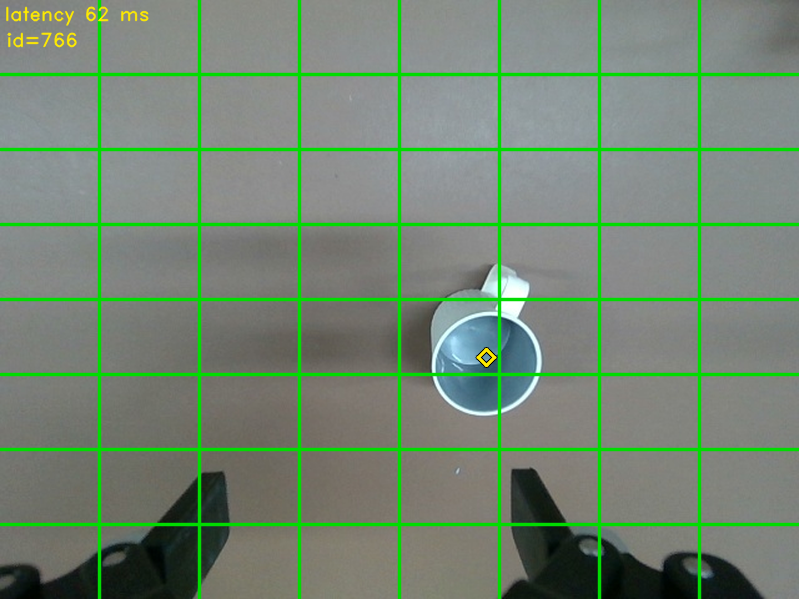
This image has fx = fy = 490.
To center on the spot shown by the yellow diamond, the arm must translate right.
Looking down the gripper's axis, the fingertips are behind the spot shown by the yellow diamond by 28.6 cm.
